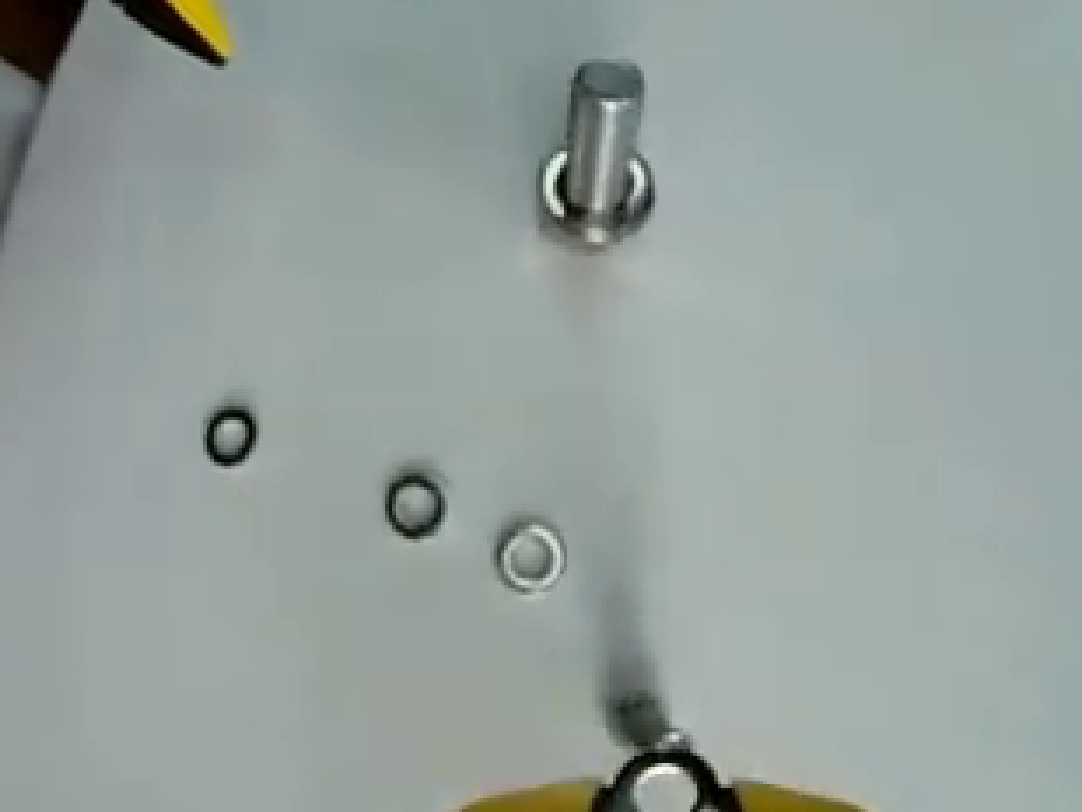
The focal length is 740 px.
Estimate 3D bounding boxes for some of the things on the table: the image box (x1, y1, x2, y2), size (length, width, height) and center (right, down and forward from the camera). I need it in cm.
metal cylinder peg: [539, 60, 655, 248]; [3.5, 2.9, 6.5]; [1.5, -6.9, 20.5] cm

